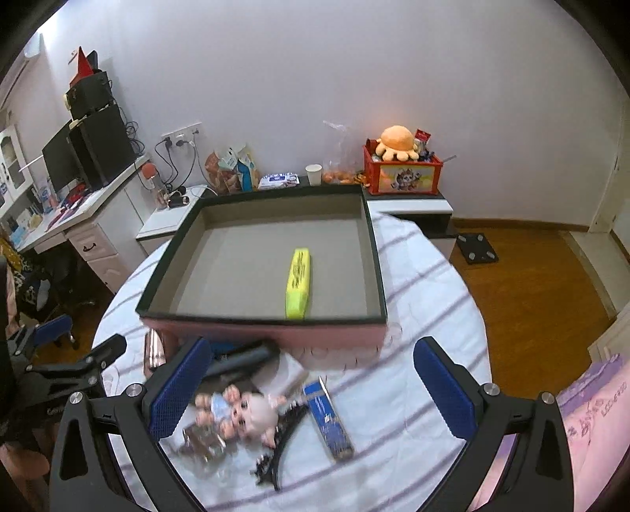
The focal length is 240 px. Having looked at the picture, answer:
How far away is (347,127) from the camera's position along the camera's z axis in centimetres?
86.4

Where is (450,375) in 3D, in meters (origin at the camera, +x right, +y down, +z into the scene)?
(0.052, 0.039, 0.073)

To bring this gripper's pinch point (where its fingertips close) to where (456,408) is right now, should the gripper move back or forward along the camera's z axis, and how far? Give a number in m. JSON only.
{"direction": "back", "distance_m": 0.065}

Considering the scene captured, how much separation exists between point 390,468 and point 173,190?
4.854 feet

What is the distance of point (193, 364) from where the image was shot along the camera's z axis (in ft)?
0.295

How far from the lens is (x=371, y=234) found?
0.283 metres

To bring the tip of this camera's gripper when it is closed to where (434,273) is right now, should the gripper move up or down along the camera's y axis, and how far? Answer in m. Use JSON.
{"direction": "up", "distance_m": 0.032}

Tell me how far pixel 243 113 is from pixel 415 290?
3.568ft

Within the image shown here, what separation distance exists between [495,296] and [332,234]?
1180 millimetres

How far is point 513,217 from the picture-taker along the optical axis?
130.1 cm

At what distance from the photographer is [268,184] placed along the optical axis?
1.103 metres

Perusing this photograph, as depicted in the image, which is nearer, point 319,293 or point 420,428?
point 420,428

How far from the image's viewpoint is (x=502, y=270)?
112.9 centimetres

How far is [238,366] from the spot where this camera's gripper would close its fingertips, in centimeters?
10.6

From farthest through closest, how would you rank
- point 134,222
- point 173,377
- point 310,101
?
point 134,222 > point 310,101 > point 173,377

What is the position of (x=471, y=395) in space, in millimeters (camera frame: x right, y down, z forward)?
(54, 42, 61)

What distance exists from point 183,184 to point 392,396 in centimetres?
139.8

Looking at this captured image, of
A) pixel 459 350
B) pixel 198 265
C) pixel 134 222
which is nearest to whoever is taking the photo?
pixel 459 350

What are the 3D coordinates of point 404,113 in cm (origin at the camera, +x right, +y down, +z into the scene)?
(44.1, -73.4, 90.6)

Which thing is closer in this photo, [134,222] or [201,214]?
[201,214]

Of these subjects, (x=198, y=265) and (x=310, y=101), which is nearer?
(x=198, y=265)

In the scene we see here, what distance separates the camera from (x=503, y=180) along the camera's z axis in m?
1.103

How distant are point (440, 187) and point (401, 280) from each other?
1.197 m

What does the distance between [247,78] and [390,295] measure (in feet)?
3.560

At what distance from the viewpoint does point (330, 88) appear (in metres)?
0.845

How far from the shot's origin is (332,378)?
226 millimetres

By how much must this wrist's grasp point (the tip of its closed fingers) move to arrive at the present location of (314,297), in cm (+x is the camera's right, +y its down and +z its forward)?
(0.4, -0.3, 16.3)
